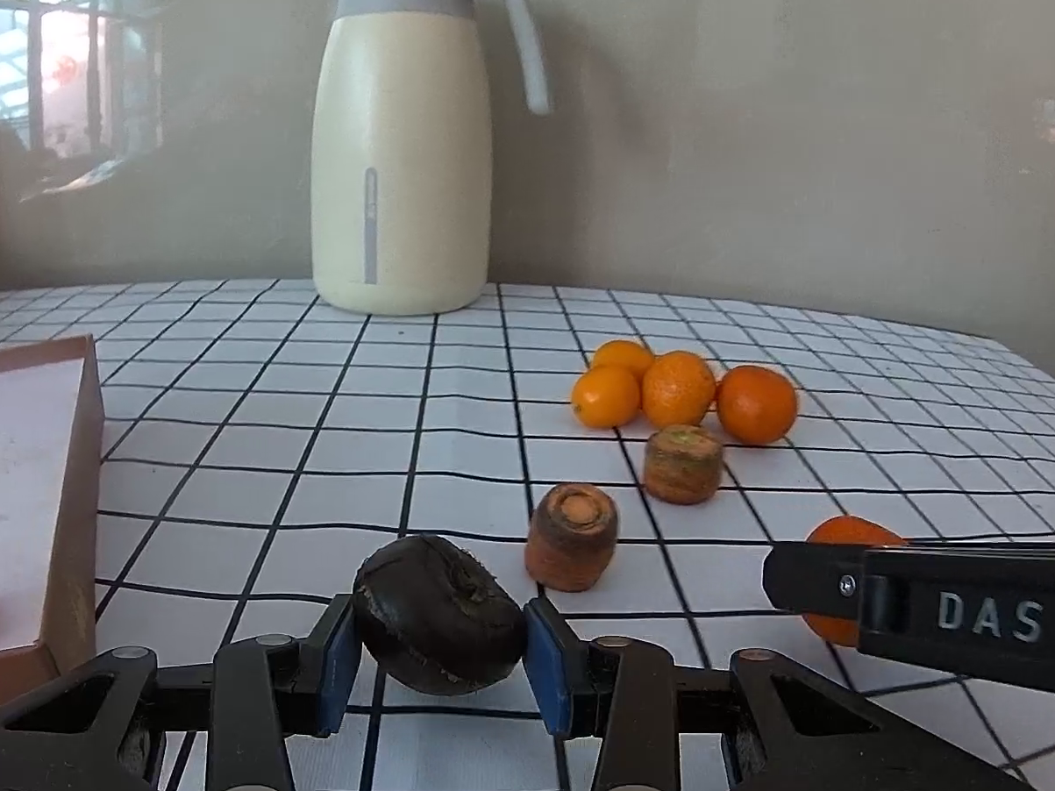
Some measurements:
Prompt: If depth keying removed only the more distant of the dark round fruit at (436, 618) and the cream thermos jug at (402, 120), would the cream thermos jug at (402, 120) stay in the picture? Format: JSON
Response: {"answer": "no"}

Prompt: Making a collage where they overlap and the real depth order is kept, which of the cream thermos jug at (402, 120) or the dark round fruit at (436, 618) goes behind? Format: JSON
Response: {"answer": "the cream thermos jug"}

